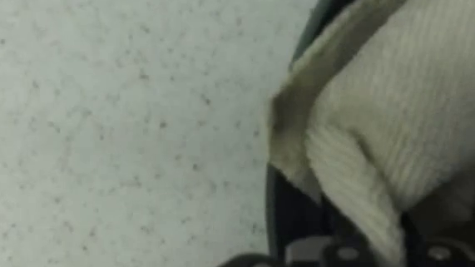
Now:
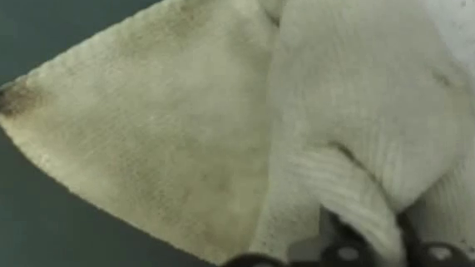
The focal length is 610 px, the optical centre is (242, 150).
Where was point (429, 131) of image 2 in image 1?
moved
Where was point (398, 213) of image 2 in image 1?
on the gripper
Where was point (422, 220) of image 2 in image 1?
moved
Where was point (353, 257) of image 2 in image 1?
on the gripper
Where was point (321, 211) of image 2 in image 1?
moved
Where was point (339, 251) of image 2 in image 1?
on the gripper
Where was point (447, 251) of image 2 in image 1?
on the gripper
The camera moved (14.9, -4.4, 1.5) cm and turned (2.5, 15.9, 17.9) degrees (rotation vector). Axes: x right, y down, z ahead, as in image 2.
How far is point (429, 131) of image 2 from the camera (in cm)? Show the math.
In image 1: it moved, so can't triangulate
Estimated depth ≈ 15.4 cm
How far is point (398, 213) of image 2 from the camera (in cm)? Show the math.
In image 1: it moves with the camera, so can't triangulate
Estimated depth ≈ 14.9 cm
